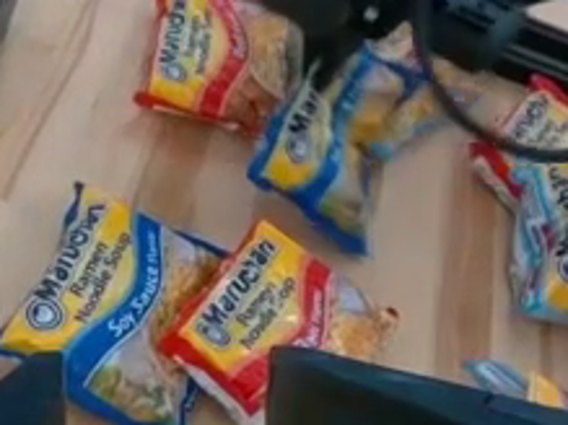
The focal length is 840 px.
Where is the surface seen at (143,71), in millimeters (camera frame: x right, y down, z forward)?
(-108, -107, 636)

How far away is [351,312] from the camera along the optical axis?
1.754ft

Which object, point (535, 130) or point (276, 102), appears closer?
point (276, 102)

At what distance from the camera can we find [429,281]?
62.3 cm

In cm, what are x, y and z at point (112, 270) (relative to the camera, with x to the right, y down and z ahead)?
(-9.9, 3.4, 47.6)

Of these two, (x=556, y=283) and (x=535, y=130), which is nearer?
(x=556, y=283)

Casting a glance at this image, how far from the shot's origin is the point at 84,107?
59.8cm

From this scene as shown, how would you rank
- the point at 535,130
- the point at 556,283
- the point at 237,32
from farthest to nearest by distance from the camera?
1. the point at 535,130
2. the point at 237,32
3. the point at 556,283

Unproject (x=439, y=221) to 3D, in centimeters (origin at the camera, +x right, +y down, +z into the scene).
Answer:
(10.9, 0.8, 66.5)

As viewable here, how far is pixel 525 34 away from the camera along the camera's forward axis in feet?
2.729

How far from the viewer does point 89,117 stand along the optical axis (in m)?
0.593

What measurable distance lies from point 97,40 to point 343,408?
1.966 feet

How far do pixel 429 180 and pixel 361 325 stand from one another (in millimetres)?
194

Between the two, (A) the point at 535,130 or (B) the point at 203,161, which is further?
(A) the point at 535,130

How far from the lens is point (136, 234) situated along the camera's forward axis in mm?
500

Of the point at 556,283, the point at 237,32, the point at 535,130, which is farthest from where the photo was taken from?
the point at 535,130

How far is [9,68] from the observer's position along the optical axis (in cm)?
59.4

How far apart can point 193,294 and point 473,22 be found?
21.3cm

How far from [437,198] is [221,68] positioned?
0.193 metres

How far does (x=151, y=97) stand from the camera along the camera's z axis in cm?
60.0

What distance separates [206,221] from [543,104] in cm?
31.8

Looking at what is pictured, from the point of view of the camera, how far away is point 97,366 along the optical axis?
0.440m

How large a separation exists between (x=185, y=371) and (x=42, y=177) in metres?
0.172
